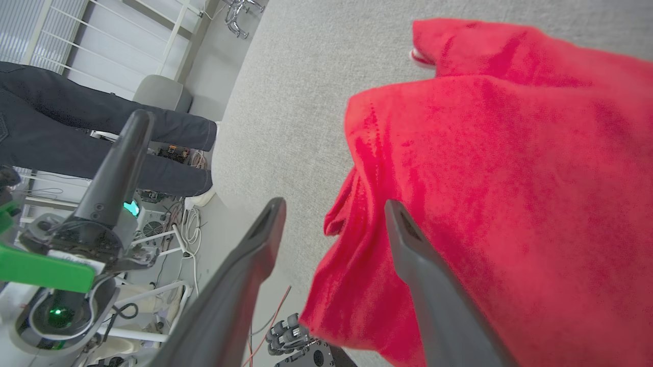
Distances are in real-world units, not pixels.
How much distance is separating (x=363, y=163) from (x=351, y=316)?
0.082m

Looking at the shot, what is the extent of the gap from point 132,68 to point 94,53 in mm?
252

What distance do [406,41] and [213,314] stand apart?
0.193 m

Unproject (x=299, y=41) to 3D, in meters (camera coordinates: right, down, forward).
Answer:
(-0.029, -0.164, 0.289)

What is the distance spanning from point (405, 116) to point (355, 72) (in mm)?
92

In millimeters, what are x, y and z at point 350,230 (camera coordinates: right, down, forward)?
(15, 27, 140)

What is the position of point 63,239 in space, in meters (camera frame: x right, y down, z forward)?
(-0.177, 0.039, 0.162)

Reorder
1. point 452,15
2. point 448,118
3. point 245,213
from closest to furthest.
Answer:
point 448,118
point 452,15
point 245,213

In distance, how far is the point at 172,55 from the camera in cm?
198.1

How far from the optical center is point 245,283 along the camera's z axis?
0.071 metres

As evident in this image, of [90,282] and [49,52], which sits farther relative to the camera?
[49,52]

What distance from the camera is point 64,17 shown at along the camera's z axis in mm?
1531

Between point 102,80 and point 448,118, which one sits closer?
point 448,118

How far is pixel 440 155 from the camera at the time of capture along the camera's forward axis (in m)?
0.123

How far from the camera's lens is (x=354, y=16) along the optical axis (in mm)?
224

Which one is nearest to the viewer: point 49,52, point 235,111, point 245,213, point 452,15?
point 452,15

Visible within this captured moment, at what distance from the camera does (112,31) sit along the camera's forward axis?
177.8 cm

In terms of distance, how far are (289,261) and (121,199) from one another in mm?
141

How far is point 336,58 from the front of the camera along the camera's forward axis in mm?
227

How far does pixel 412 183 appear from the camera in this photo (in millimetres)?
128

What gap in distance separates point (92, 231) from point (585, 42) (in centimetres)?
30.3

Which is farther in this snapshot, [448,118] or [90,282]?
[90,282]

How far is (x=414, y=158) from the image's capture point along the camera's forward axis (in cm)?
12.9
